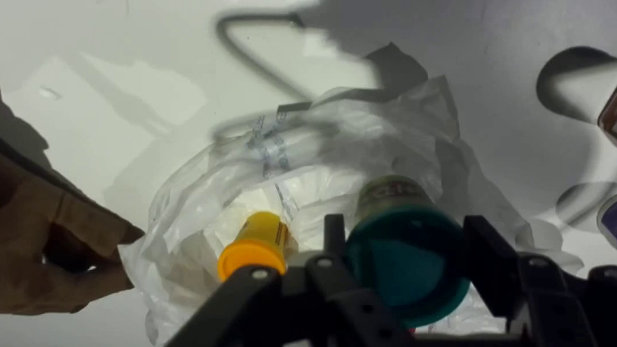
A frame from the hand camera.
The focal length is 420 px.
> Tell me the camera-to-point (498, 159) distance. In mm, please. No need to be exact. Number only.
318
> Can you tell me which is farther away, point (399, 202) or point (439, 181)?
point (439, 181)
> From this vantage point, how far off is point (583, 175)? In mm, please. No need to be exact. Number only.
317
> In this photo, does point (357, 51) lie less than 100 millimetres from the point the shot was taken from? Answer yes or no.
no
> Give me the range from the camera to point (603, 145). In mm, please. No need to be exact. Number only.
304
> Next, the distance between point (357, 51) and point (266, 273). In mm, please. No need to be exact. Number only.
209
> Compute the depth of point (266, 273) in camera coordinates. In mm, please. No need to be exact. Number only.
117
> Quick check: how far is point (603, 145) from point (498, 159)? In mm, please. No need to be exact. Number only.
75
